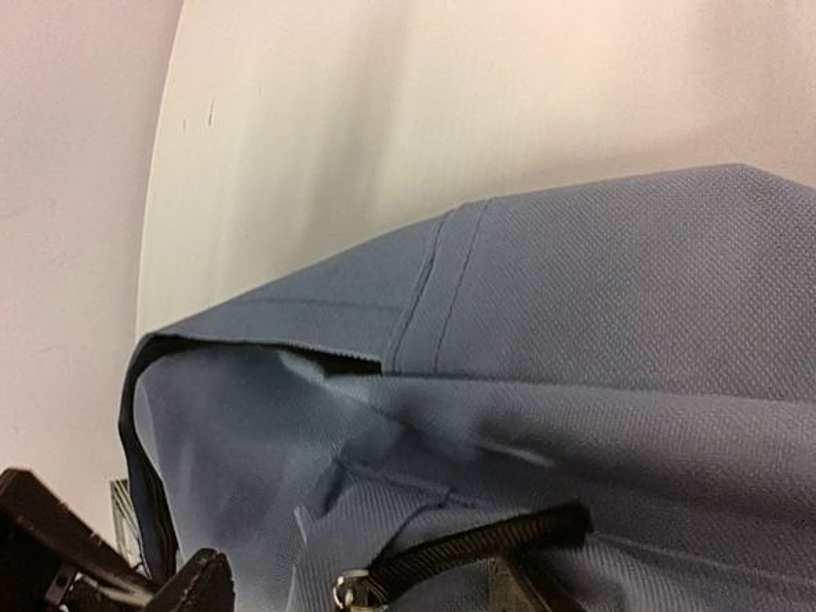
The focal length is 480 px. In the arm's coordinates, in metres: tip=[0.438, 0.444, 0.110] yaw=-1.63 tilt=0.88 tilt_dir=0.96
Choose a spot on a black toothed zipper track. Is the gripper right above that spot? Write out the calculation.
Black toothed zipper track: pixel (485, 541)
Spot straight below the gripper: (386, 563)
Offset right in the picture ≈ 0.019 m
Offset up in the picture ≈ 0.009 m
Picture right, in the arm's axes = (cos(yaw), sin(yaw)) = (cos(-1.63), sin(-1.63)) = (-0.059, -0.998)
Picture up, in the arm's axes = (-sin(yaw), cos(yaw)) = (0.998, -0.059)
Move = offset right · picture right + offset up · picture up = 0.019 · (-0.059, -0.998) + 0.009 · (0.998, -0.059) = (0.008, -0.019) m
Goal = tip + move = (0.438, 0.444) + (0.008, -0.019) = (0.446, 0.425) m
Length of the move = √(0.008² + (-0.019)²) = 0.021 m
Lined up (within 0.02 m)? 0.021 ≥ 0.02, so no
